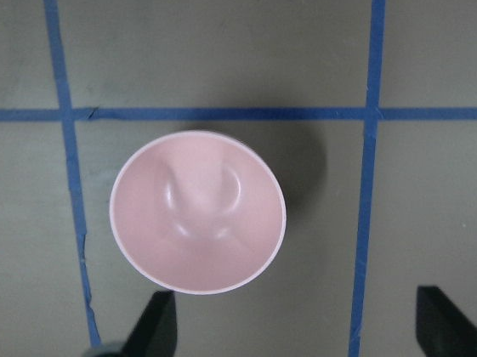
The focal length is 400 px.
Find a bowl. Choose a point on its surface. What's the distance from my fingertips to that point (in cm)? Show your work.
Where the fingertips would meet: pixel (293, 296), depth ~ 16.0 cm
Bowl: pixel (197, 204), depth ~ 32.0 cm
Ahead = object depth - fingertip depth = 32.0 - 16.0 = 16.0 cm
Right of the fingertips ~ -6.6 cm
Down from the fingertips ~ -1.7 cm
Distance = sqrt(ahead**2 + right**2 + down**2) = sqrt(16.0**2 + (-6.6)**2 + (-1.7)**2) = 17.4 cm
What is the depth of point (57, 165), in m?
0.32
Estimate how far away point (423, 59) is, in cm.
29.0
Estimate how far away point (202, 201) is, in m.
0.32
